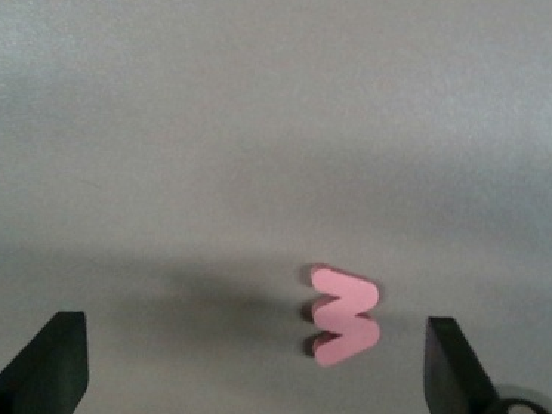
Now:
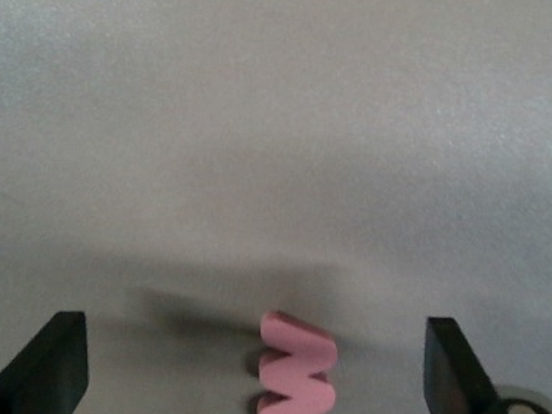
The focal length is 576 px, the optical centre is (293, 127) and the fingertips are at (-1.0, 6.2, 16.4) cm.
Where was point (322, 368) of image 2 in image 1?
[367, 309]
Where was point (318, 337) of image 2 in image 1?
[362, 282]
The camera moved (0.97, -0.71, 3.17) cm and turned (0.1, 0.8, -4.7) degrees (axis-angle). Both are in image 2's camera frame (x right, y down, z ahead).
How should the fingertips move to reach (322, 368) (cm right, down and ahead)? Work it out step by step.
In image 1: (367, 309)
Lens distortion: small
Corrected for the turn = (367, 309) rotated by (-0.1, -0.8, 4.7) degrees = (344, 315)
Disparity in y = 315 - 368 = -53 px
Pixels from centre = 315 - 127 = 188 px
Depth = (focal length × move down - pixels from centre × move ahead) / disparity = (576 × (-0.71) - 188 × 3.17) / (-53) = (-408.96 - 595.96) / (-53) = -1004.92 / (-53) = 19.0 cm
Right of the camera = (x - centre x) × depth / focal length = (322 - 293) × 19.0 / 576 = 1.0 cm
Down from the camera = (y - centre y) × depth / focal length = (368 - 127) × 19.0 / 576 = 7.9 cm
From the fingertips = (right, down, depth) - fingertips = (1.0, 7.9, 19.0) - (-1.0, 6.2, 16.4) = (2.0, 1.7, 2.6) cm
Between the fingers? no
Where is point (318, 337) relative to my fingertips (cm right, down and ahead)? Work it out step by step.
In image 1: (362, 282)
Lens distortion: small
Corrected for the turn = (362, 282) rotated by (-0.1, -0.8, 4.7) degrees = (341, 288)
Disparity in y = 288 - 337 = -49 px
Pixels from centre = 288 - 127 = 161 px
Depth = (focal length × move down - pixels from centre × move ahead) / disparity = (576 × (-0.71) - 161 × 3.17) / (-49) = (-408.96 - 510.37) / (-49) = -919.33 / (-49) = 18.8 cm
Right of the camera = (x - centre x) × depth / focal length = (318 - 293) × 18.8 / 576 = 0.8 cm
Down from the camera = (y - centre y) × depth / focal length = (337 - 127) × 18.8 / 576 = 6.9 cm
From the fingertips = (right, down, depth) - fingertips = (0.8, 6.9, 18.8) - (-1.0, 6.2, 16.4) = (1.8, 0.7, 2.4) cm
Between the fingers? no
